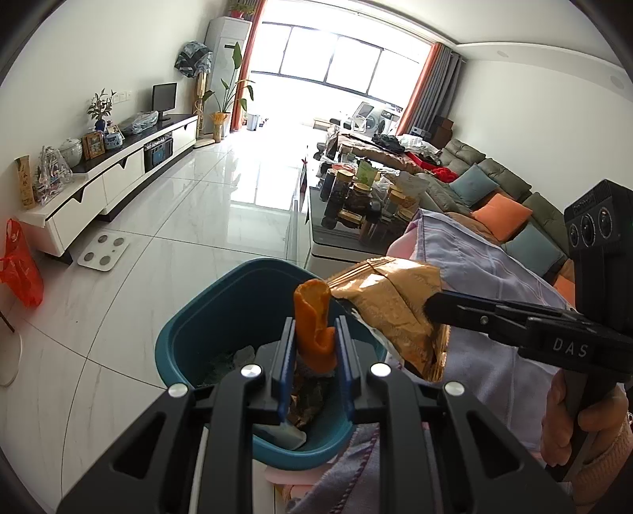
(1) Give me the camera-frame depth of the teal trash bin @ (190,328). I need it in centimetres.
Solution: Looks like 21.5 centimetres.
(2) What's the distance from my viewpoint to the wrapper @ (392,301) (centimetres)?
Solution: I'd say 15.2 centimetres.
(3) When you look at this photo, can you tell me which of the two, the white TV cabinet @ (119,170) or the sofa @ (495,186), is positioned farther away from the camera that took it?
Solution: It would be the sofa.
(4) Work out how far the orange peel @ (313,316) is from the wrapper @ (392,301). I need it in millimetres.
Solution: That's roughly 65 millimetres.
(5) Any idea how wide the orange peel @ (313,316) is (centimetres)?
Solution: I'd estimate 1.6 centimetres.
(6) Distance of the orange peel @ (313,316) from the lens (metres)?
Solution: 0.111 metres, roughly.
